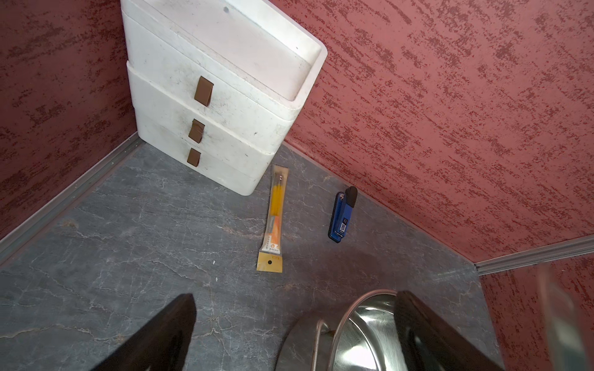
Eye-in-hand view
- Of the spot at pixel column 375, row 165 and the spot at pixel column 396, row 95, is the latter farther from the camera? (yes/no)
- No.
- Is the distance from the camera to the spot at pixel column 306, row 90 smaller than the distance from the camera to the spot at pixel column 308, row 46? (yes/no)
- Yes.
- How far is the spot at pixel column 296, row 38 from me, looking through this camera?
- The spot at pixel column 296, row 38 sits about 392 mm away.
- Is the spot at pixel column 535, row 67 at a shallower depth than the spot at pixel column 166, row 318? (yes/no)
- No.
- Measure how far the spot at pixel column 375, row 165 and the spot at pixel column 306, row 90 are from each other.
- Roughly 392 mm in a straight line.
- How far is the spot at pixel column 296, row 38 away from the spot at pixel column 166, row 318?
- It's about 440 mm.
